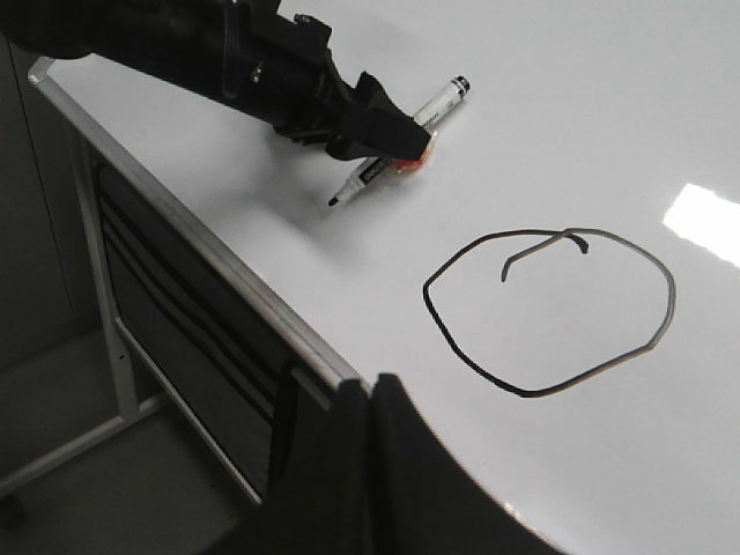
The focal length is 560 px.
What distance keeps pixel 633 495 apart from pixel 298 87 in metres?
0.310

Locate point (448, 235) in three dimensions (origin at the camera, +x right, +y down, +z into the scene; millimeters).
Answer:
(54, -22, 418)

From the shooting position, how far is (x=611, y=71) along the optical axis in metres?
0.404

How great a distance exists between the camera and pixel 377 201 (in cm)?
44.7

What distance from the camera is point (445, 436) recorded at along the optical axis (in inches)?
14.92

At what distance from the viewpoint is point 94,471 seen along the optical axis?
1244mm

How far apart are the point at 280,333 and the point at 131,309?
18.81 inches

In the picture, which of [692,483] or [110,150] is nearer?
[692,483]

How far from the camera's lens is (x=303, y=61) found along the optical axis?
333 millimetres

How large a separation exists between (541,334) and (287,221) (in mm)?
223

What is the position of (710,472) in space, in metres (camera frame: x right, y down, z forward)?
(0.191, 0.117, 0.324)

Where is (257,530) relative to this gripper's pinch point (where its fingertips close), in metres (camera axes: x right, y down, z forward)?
(-0.014, -0.001, -0.052)

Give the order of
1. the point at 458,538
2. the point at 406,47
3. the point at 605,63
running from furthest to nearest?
the point at 406,47 > the point at 605,63 > the point at 458,538

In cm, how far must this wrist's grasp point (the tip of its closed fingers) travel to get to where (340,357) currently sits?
30.3

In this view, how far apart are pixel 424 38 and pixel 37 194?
2.602ft

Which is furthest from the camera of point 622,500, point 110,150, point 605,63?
point 110,150

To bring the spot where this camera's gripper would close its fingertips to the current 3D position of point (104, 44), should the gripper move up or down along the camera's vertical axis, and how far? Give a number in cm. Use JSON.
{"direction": "up", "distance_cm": 14.2}

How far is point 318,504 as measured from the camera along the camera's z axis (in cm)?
7.1

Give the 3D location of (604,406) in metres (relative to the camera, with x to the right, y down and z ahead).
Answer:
(0.142, 0.087, 0.352)

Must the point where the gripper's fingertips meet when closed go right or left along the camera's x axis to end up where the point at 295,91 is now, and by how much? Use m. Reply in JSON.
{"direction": "left", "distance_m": 0.048}

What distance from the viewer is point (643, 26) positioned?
40.3cm

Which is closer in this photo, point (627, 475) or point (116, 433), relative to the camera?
point (627, 475)

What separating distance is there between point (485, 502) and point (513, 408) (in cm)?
31.4

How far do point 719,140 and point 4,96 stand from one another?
0.888 m

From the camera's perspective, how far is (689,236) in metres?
0.358

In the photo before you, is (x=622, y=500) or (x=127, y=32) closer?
(x=127, y=32)

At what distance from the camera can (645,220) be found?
0.371m
